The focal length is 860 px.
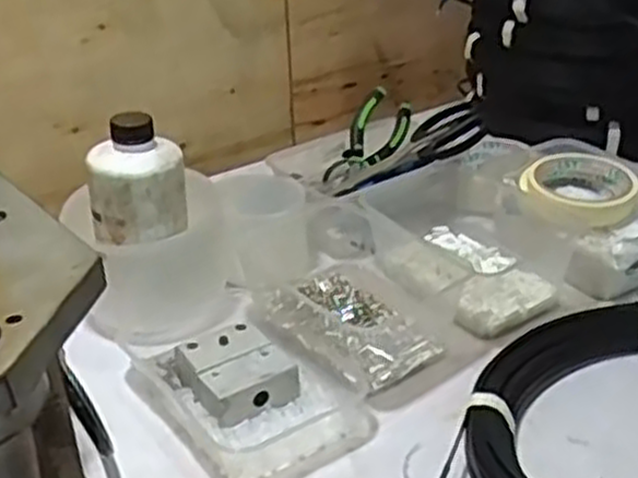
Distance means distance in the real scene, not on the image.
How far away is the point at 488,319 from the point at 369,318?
93 millimetres

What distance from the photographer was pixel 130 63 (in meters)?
0.972

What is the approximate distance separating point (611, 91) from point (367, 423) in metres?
0.499

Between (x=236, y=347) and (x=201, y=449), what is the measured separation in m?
0.079

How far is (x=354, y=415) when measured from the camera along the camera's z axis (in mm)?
593

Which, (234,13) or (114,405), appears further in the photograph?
(234,13)

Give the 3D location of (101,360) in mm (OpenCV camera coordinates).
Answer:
(-164, 92, 650)

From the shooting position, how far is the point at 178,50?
1009 millimetres

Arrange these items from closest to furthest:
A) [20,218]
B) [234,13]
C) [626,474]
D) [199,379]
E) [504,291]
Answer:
[20,218] → [626,474] → [199,379] → [504,291] → [234,13]

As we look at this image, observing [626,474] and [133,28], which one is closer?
[626,474]

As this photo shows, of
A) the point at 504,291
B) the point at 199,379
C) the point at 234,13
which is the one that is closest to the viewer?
the point at 199,379

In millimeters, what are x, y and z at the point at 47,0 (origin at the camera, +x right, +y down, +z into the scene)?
(-277, -244, 883)

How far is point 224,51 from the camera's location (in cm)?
104.2

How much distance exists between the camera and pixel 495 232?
31.72 inches

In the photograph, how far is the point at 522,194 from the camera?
0.738 meters

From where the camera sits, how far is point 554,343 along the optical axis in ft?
1.971

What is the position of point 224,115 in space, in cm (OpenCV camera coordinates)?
(-11.8, -15.5, 107.3)

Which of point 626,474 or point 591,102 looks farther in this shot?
point 591,102

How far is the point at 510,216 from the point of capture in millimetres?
769

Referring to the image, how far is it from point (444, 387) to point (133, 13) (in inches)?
22.53

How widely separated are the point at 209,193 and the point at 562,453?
0.336m

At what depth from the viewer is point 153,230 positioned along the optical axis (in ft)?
2.116

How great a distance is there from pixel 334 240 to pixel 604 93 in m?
0.349
